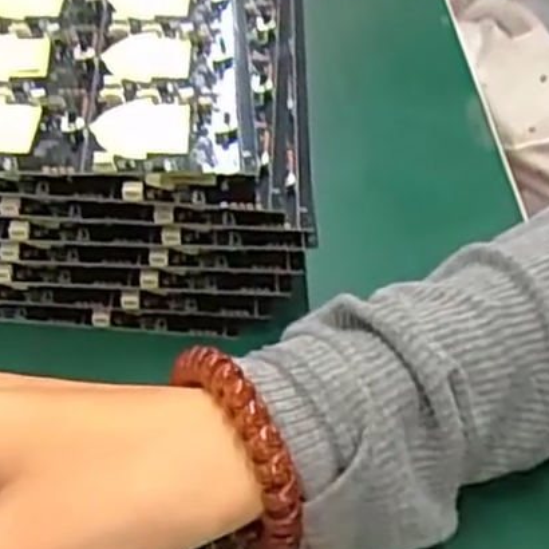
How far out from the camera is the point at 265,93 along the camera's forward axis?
0.35m

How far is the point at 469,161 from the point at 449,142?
16 millimetres

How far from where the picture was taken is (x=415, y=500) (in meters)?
0.24

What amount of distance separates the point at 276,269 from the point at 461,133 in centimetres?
15.6

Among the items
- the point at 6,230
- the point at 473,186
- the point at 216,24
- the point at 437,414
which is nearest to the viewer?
the point at 437,414

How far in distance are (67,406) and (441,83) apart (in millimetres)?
310

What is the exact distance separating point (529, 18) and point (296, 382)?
616 mm

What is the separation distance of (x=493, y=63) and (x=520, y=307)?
1.689ft

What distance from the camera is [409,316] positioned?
10.00 inches

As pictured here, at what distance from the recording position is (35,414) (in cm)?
21.8

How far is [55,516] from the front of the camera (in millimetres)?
204

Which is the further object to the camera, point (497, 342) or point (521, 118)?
point (521, 118)

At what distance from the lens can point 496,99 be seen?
2.452ft

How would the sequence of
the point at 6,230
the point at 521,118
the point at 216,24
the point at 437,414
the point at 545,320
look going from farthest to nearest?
the point at 521,118 > the point at 216,24 > the point at 6,230 > the point at 545,320 > the point at 437,414

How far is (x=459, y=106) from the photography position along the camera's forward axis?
1.499ft

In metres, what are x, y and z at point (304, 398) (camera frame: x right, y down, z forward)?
(0.007, 0.030, 0.226)

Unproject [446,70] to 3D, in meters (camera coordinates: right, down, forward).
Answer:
(0.085, -0.102, 0.487)

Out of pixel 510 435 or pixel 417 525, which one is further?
pixel 510 435

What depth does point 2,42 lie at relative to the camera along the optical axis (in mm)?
349

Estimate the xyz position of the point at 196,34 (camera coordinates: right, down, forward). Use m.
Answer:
(-0.029, -0.090, 0.356)

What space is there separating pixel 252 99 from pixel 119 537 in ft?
0.60

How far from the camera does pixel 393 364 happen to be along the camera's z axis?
0.791 feet

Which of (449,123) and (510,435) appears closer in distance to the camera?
(510,435)
